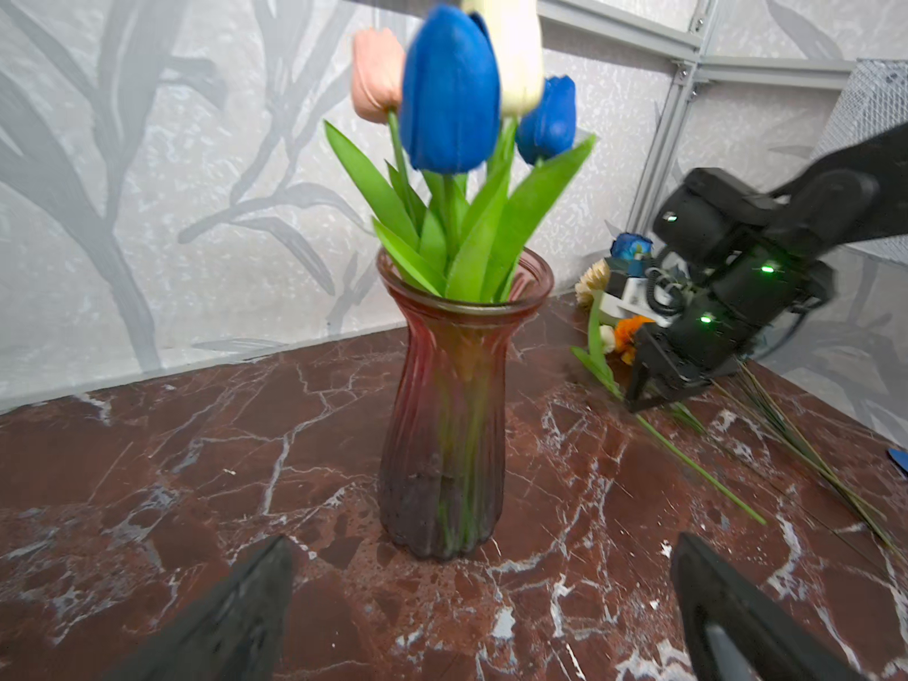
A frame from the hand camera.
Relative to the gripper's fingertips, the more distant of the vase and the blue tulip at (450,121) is the vase.
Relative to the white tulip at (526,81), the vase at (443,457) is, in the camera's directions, 4.1 centimetres left, 15.9 centimetres down and 11.4 centimetres forward.
